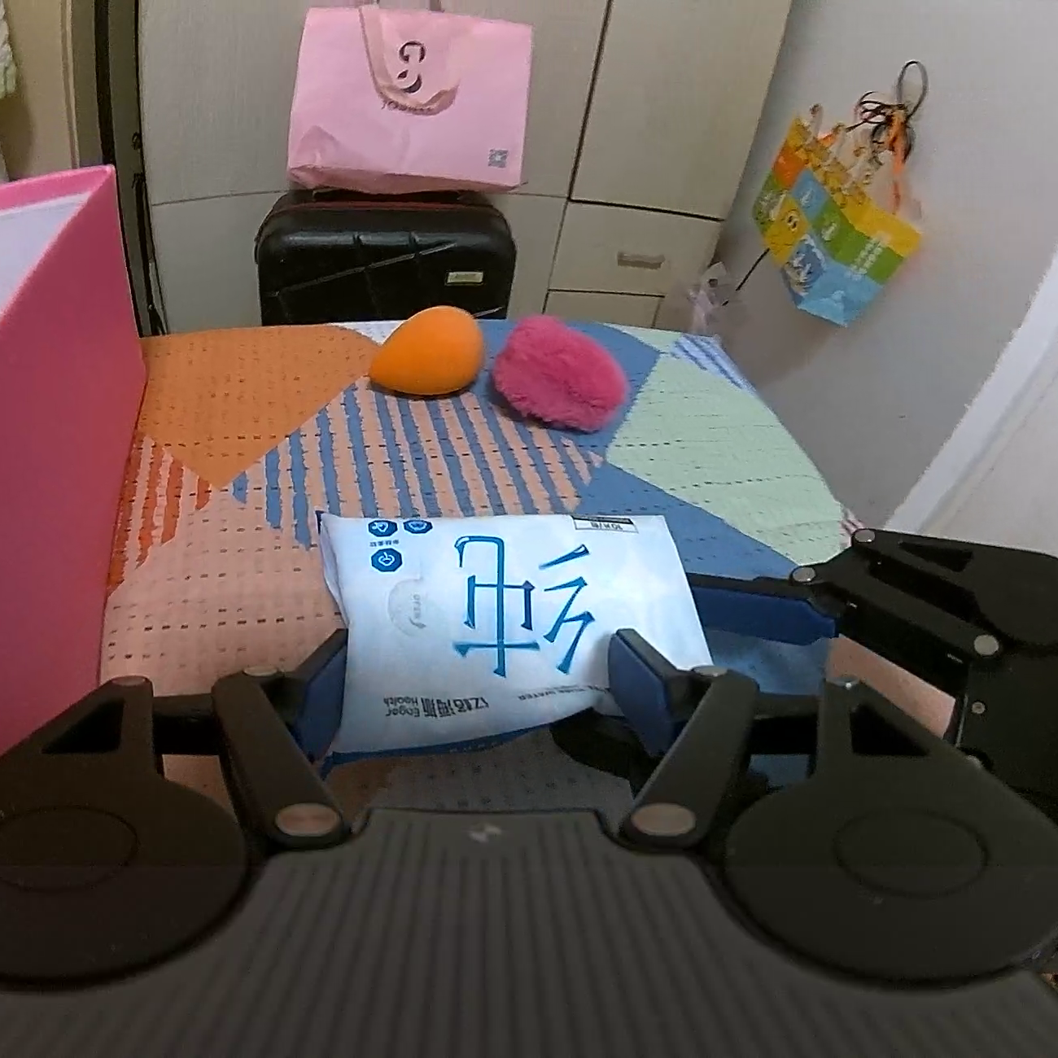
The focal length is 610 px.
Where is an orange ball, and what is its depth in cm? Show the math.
Pixel: (431, 354)
Endpoints: (379, 351), (483, 351)
Apparent span = 483 - 379 = 104 px
Physical span ~ 4.7 cm
Distance = focal length * physical span / apparent span = 610 * 4.7 / 104 = 27.6 cm
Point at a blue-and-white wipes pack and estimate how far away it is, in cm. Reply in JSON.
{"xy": [481, 626], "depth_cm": 15.3}
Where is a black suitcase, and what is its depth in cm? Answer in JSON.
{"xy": [336, 255], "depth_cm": 71.6}
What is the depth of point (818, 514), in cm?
27.0
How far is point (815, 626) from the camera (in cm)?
15.5
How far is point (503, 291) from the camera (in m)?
0.804
